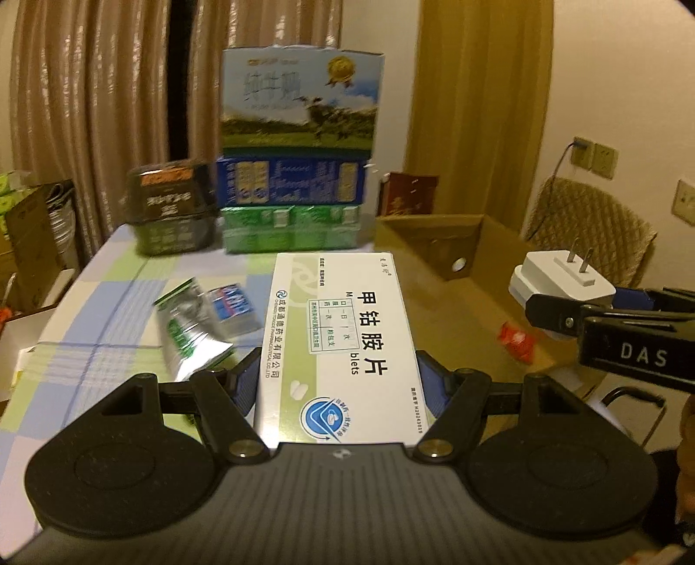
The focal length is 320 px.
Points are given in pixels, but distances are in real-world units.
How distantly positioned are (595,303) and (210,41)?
1.65m

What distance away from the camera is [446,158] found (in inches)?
32.26

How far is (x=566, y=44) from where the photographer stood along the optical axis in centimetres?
63.0

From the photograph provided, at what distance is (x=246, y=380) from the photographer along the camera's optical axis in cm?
11.5

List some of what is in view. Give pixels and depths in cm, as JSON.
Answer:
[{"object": "foil pouch", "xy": [187, 330], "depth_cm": 34.9}, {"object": "red wrapper", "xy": [517, 341], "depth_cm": 39.9}, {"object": "small blue packet", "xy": [233, 307], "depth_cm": 42.3}, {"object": "dark pack", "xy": [172, 213], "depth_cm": 53.3}, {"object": "table", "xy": [109, 304], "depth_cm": 43.4}, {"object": "white medicine box", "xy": [341, 343], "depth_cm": 14.1}]

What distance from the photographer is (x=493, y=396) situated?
8.6 cm

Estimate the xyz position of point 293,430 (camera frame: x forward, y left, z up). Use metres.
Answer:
(0.110, 0.018, -0.057)

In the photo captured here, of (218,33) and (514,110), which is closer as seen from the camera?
(514,110)

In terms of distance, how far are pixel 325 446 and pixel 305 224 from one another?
0.56 m

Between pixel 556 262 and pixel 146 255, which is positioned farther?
pixel 146 255

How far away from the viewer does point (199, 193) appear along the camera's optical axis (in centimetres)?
55.0

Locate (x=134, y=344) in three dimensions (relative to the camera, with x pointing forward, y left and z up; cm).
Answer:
(37.5, 28.5, -9.4)

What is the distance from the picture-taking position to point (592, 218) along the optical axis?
67.4 cm

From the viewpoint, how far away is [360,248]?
26.23 inches

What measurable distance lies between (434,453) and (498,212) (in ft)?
3.49

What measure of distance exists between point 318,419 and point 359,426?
0.02m

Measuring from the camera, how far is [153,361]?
0.36 meters

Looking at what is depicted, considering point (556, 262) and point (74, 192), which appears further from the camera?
point (74, 192)
